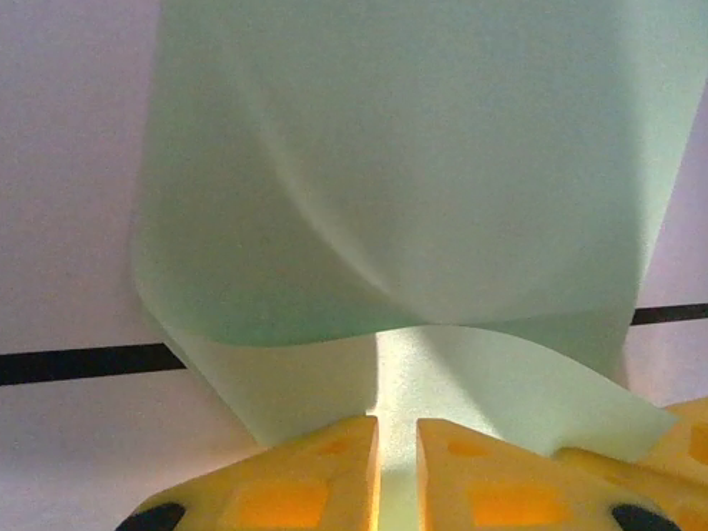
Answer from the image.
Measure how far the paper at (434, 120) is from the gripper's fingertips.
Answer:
The straight-line distance between the gripper tips and the paper at (434, 120) is 5.3 cm.
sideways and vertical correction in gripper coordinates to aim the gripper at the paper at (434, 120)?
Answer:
The alignment correction needed for the paper at (434, 120) in the tool frame is 0.6 cm to the right and 4.9 cm up.
